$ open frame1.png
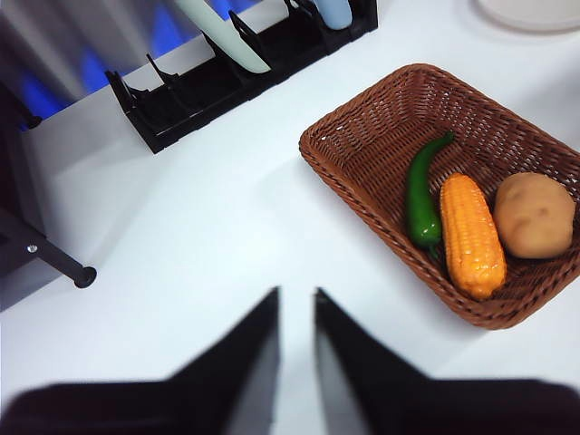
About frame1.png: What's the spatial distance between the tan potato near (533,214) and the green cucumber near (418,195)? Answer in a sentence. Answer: The direct distance between the tan potato near (533,214) and the green cucumber near (418,195) works out to 4.2 in.
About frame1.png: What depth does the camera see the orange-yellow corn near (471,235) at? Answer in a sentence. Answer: The orange-yellow corn near (471,235) sits 14.7 in from the camera.
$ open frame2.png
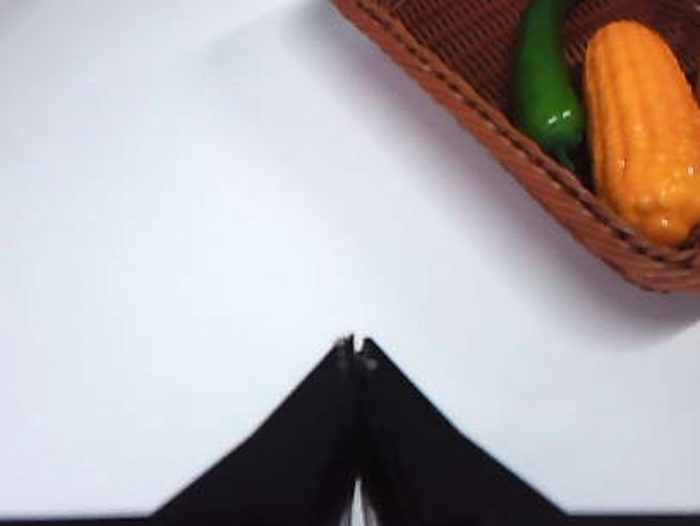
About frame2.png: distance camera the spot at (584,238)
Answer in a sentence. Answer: Looking through the camera, the spot at (584,238) is about 12.1 in away.
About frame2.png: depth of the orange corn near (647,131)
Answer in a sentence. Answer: The orange corn near (647,131) lies at roughly 12.7 in from the camera.
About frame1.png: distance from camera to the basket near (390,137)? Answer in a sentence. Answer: The basket near (390,137) appears at a camera distance of 20.4 in.
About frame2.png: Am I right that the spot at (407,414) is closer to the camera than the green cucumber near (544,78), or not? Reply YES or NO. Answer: YES
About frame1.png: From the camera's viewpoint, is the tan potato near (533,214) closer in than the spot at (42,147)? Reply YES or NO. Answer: YES
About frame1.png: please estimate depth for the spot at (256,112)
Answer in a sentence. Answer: The spot at (256,112) lies at roughly 24.1 in from the camera.
